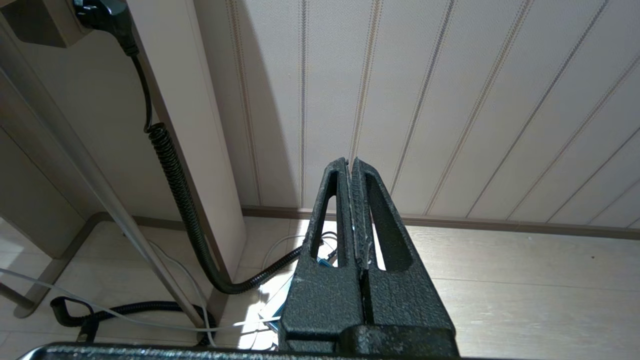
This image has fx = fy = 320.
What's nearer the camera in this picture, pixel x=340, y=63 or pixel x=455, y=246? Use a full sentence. Pixel x=340, y=63 and pixel x=455, y=246 differ in depth, and the closer of them is pixel x=340, y=63.
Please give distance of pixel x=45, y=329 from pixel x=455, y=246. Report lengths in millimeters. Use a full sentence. The real-world distance between pixel x=45, y=329 and pixel x=455, y=246 is approximately 1077 mm.
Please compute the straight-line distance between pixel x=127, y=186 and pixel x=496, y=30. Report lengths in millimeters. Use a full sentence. The segment joining pixel x=127, y=186 and pixel x=496, y=30 has a length of 881 mm.
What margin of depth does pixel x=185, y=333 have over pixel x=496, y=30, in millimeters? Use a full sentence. The distance from the camera to pixel x=185, y=333 exceeds that to pixel x=496, y=30 by 279 mm.
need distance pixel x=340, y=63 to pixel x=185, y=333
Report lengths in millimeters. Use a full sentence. As the crow flies, pixel x=340, y=63 to pixel x=185, y=333 is 710 mm.
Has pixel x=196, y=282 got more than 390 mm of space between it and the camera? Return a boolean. true
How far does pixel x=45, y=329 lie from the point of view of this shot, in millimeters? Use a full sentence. Pixel x=45, y=329 lies at roughly 770 mm from the camera.
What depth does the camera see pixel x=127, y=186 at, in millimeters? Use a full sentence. From the viewpoint of this photo, pixel x=127, y=186 is 839 mm away.
